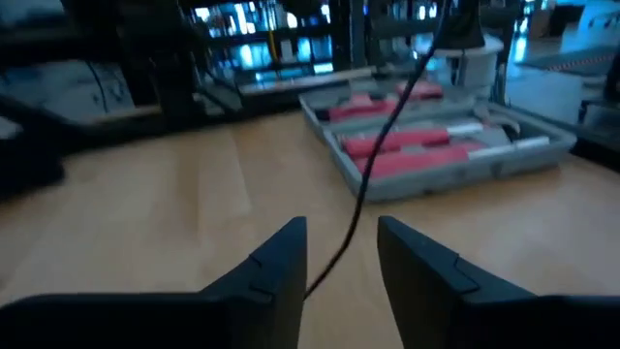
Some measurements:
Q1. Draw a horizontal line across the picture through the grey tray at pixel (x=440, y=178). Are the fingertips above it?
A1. No.

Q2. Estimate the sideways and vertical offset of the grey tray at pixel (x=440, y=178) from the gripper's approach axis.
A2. Shift 9.1 centimeters to the right and 3.5 centimeters down.

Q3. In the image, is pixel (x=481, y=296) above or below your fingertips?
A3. In the image, pixel (x=481, y=296) is below the fingertips.

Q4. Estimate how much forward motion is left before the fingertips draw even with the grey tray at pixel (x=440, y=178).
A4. I'd say 13.9 centimeters.

